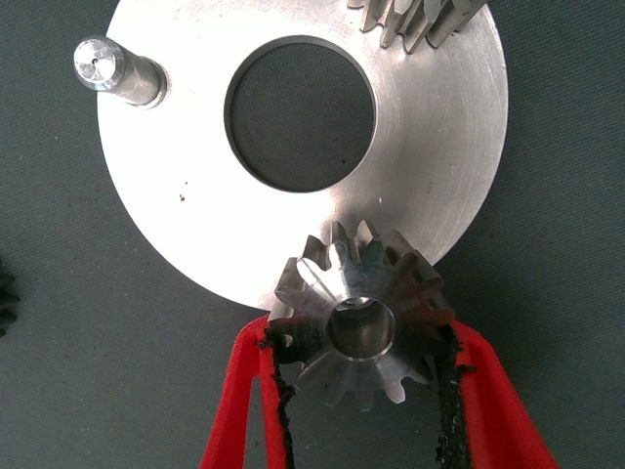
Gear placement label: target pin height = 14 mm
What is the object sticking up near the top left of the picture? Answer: It is a metal pin.
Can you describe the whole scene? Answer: A shiny round plate with a large hole in its middle lies on a dark, textured surface. Red gripper fingers with black edges hold a toothed metal gear at the bottom, and another gear sits on the plate at the upper right. A bare pin stands on the left side of the plate, and part of a dark toothed object shows at the left edge of the view.
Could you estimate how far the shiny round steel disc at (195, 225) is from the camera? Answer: 13.4 cm
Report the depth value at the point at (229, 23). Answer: 12.3 cm
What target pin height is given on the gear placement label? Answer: The target pin height is 14 mm.
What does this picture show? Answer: A gripper with red fingers holds a metal gear near a round metal plate on a dark surface.
